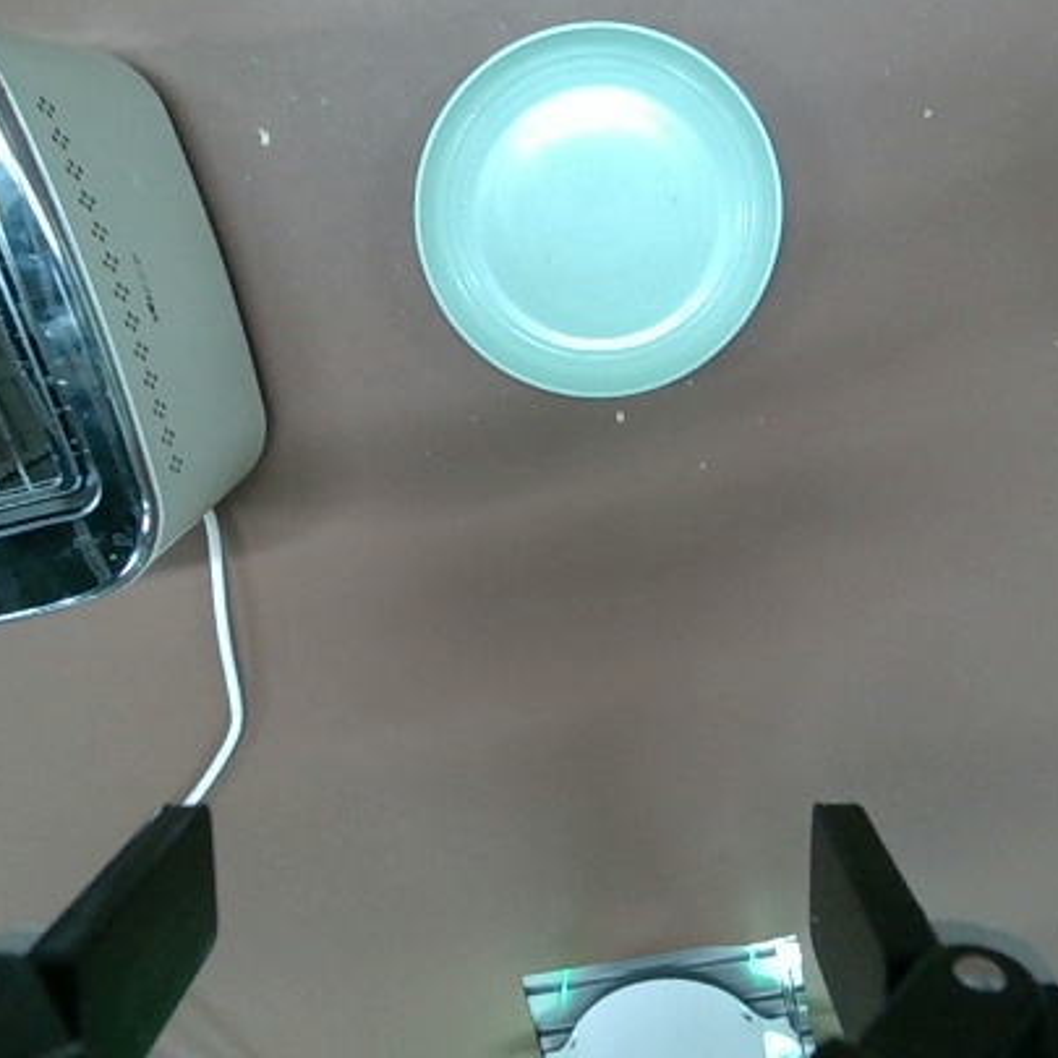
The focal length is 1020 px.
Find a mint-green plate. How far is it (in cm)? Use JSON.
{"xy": [599, 184], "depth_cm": 55.9}
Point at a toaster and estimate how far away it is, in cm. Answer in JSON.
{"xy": [1, 181], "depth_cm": 38.8}
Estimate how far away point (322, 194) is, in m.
0.57
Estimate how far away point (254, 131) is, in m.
0.56
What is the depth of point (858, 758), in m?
0.67
